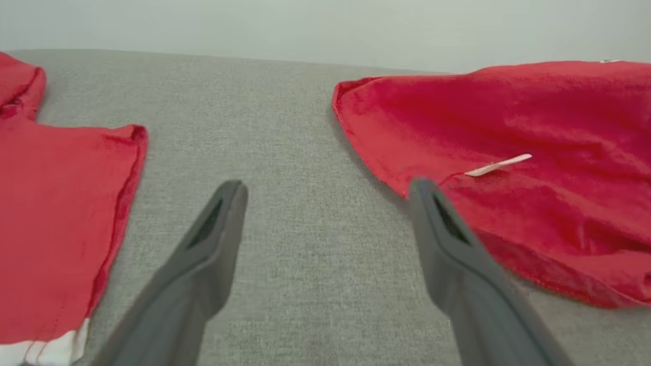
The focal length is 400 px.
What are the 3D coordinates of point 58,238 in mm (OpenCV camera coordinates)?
(-131, 28, 196)

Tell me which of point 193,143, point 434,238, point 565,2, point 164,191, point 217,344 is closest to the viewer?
point 434,238

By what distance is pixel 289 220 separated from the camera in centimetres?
22.5

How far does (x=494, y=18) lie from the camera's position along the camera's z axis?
607mm

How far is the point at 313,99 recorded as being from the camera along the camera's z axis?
334 mm

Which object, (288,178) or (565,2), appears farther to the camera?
(565,2)

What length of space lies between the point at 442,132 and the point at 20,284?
25.8cm

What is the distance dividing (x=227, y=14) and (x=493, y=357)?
594 mm

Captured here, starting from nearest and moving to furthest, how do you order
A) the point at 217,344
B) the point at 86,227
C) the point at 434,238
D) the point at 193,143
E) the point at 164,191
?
the point at 434,238 → the point at 217,344 → the point at 86,227 → the point at 164,191 → the point at 193,143

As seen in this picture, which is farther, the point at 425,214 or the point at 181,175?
the point at 181,175

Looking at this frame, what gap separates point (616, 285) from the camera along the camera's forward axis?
19.8cm

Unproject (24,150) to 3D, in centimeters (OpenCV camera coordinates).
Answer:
(-18.7, -2.0, 24.2)

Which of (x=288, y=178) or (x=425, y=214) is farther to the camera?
(x=288, y=178)

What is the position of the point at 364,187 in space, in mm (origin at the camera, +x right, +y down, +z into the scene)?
(24, 3, 250)

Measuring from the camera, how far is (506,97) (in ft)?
0.850

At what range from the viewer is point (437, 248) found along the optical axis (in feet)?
0.270

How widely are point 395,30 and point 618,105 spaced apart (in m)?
0.410

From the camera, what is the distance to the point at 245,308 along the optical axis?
0.607ft

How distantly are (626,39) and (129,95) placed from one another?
75.3 cm

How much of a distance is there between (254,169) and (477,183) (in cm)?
13.8

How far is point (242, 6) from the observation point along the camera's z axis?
1.841 ft

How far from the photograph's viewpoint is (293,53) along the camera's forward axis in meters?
0.608

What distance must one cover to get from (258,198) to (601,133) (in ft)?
0.728
